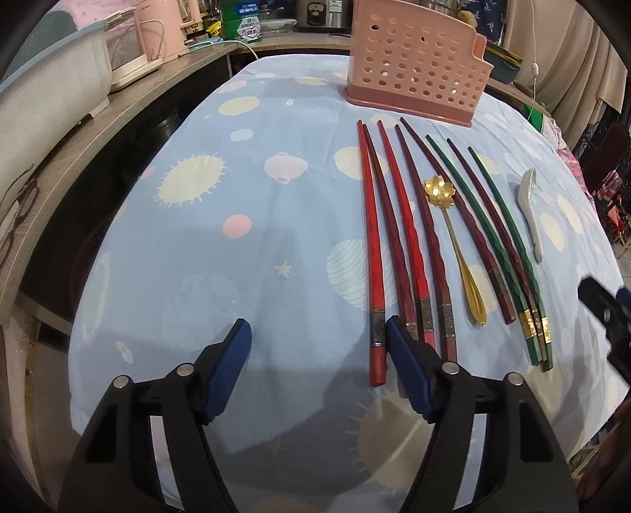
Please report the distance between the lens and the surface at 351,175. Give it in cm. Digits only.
18.0

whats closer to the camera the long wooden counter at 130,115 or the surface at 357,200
surface at 357,200

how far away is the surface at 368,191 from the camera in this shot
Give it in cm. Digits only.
16.9

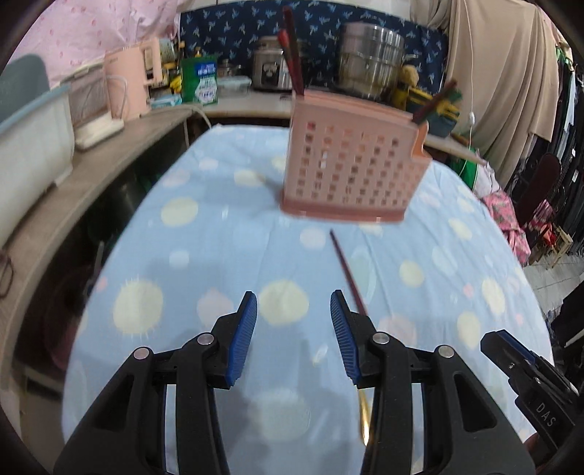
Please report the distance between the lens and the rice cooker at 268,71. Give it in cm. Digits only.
70.5

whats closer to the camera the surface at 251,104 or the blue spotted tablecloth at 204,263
blue spotted tablecloth at 204,263

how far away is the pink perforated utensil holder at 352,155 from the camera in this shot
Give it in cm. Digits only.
22.5

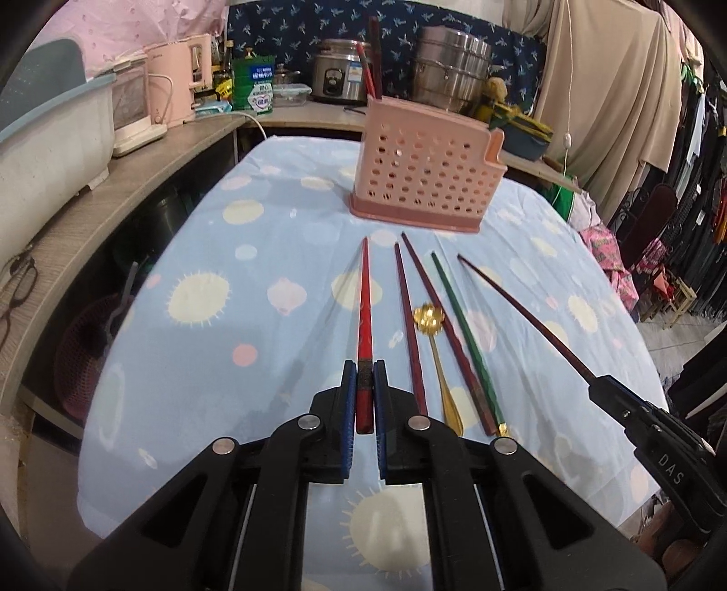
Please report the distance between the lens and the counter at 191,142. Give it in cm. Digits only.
38.3

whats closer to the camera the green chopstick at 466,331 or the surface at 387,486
surface at 387,486

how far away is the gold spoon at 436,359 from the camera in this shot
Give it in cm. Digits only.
21.7

